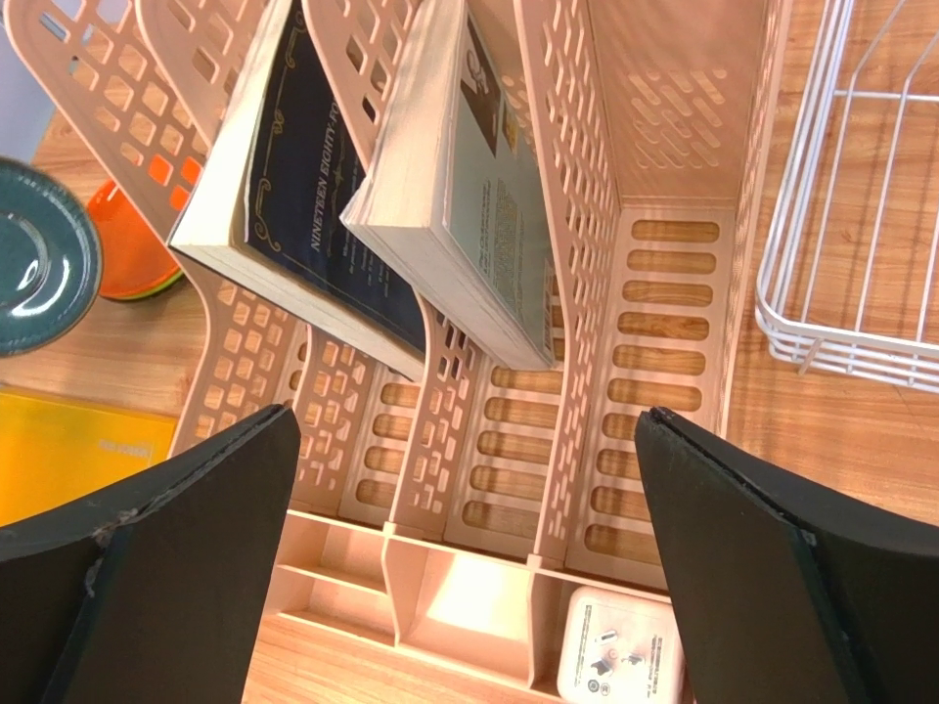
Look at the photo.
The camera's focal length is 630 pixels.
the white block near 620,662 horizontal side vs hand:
right
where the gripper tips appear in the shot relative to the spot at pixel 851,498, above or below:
above
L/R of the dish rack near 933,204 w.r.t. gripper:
right
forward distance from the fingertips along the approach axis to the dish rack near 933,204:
9.4 inches
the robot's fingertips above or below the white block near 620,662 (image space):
above
